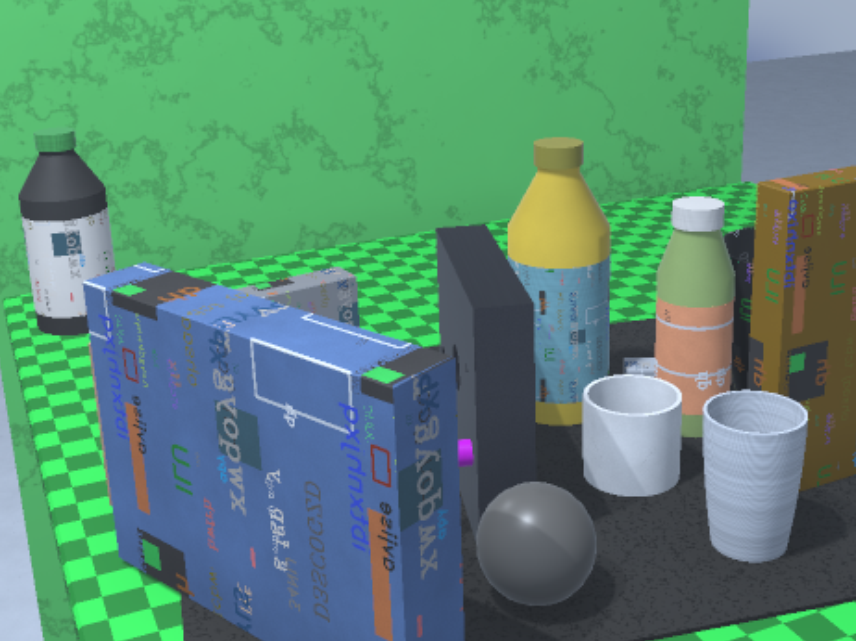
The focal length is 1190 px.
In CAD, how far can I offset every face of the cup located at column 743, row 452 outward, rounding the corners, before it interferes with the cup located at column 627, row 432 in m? 0.038
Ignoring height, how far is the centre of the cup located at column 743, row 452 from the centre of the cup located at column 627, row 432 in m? 0.090
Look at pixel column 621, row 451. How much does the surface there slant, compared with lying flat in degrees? 90
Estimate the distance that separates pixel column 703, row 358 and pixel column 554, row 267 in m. 0.103
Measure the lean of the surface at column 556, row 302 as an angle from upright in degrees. 0
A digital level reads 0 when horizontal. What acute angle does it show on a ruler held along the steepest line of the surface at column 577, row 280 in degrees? 90
